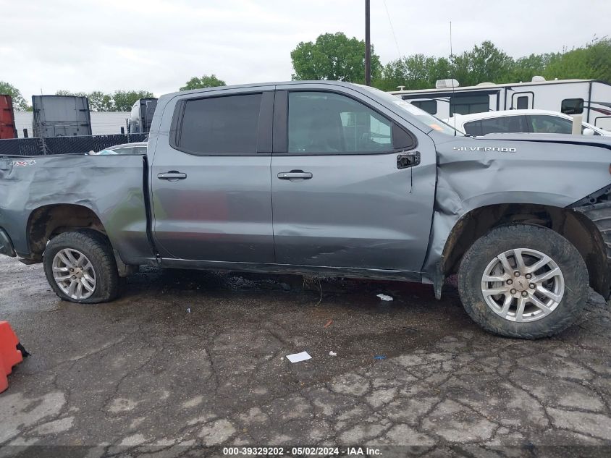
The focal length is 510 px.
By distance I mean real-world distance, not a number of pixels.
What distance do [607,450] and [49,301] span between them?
4925 millimetres

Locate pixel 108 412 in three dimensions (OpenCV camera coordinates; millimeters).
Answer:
(-1168, 1089, 3018)

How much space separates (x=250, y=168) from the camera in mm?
4145

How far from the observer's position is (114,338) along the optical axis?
4.14 metres

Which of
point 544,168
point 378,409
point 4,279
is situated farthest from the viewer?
point 4,279

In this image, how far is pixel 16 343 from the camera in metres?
3.70

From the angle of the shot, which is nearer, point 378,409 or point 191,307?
point 378,409

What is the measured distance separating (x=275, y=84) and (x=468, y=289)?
228 centimetres

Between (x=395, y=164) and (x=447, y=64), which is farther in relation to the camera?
(x=447, y=64)

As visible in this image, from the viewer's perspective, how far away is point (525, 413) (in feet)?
9.17

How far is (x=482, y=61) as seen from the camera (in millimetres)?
42520

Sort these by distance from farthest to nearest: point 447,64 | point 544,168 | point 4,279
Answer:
1. point 447,64
2. point 4,279
3. point 544,168

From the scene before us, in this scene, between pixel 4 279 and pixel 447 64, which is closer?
pixel 4 279

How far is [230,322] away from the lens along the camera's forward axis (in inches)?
172

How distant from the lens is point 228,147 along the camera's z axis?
4.29 meters

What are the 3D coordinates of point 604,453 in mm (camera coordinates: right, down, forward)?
(1427, 1072, 2425)

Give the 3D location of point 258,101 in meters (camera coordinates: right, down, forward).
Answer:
(-0.39, -1.07, 4.28)

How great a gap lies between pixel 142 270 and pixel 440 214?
3959 millimetres

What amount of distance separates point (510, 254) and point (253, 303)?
2.35 metres

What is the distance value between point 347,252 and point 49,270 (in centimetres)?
300

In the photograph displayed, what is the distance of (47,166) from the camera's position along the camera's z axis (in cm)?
474

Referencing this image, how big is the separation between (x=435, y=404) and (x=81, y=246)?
11.5ft

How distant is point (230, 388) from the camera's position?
321 centimetres
